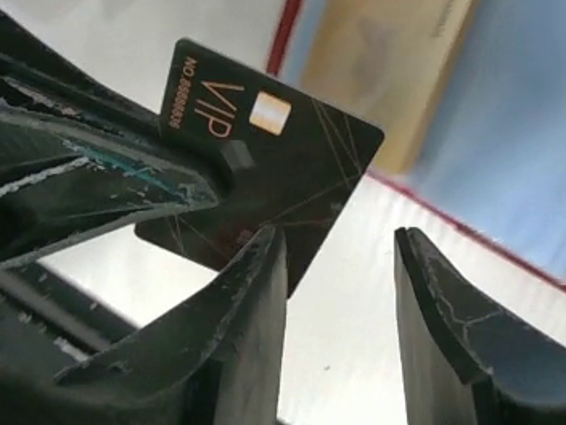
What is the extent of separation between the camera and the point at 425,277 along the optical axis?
0.11 m

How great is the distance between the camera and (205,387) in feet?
0.23

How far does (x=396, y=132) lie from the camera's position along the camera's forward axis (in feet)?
0.84

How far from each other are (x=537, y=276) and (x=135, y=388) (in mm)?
205

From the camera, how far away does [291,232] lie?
0.654 ft

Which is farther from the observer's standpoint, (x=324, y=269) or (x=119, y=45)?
(x=119, y=45)

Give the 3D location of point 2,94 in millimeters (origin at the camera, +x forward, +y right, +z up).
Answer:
(182, -71, 30)

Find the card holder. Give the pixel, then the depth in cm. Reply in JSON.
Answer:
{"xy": [505, 81], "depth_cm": 22.8}

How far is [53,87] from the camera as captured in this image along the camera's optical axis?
0.620 ft

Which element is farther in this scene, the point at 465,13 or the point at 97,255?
the point at 97,255

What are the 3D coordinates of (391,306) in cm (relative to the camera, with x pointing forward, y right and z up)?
(29.0, 4.6, -3.9)

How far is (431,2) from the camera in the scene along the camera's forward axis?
23.7cm

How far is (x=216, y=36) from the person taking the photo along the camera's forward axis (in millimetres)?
308

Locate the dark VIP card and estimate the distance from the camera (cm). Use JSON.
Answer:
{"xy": [264, 152], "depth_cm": 18.1}

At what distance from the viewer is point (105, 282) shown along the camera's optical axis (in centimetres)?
39.4

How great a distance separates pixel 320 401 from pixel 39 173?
18.3cm

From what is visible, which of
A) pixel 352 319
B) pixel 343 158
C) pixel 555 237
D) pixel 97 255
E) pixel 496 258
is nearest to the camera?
pixel 343 158

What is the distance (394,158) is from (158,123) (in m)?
0.11

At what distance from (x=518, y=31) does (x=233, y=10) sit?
12.9 centimetres

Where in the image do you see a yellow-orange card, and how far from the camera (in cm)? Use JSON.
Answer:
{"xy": [391, 33], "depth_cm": 24.8}
